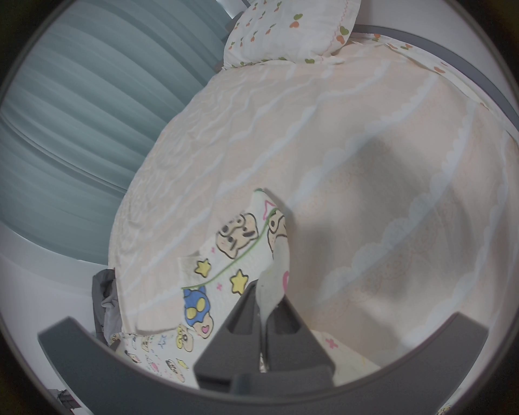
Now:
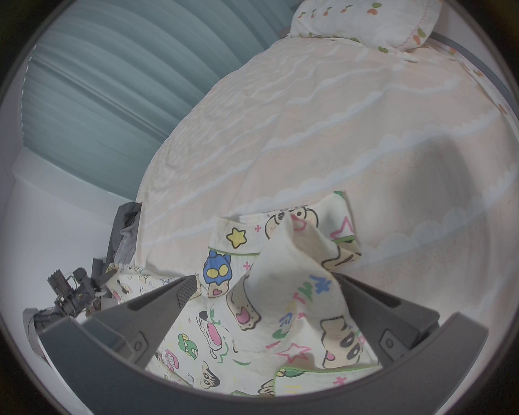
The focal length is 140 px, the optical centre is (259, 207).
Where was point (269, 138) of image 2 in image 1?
[220, 180]
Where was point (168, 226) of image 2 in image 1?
[146, 290]
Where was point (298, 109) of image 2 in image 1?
[241, 144]
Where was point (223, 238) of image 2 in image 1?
moved
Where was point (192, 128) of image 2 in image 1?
[148, 180]
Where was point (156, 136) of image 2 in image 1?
[114, 192]
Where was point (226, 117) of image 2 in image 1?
[177, 165]
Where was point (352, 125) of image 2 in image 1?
[294, 148]
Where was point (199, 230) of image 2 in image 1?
[177, 290]
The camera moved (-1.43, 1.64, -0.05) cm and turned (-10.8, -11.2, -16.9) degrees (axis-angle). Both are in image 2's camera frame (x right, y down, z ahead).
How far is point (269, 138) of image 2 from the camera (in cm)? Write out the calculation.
Match in image 1: (220, 180)
Lens distortion: too large to triangulate
Depth by eye: about 18.8 cm
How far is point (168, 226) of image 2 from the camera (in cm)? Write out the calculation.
Match in image 1: (146, 290)
Lens distortion: too large to triangulate
Depth by eye: about 29.5 cm
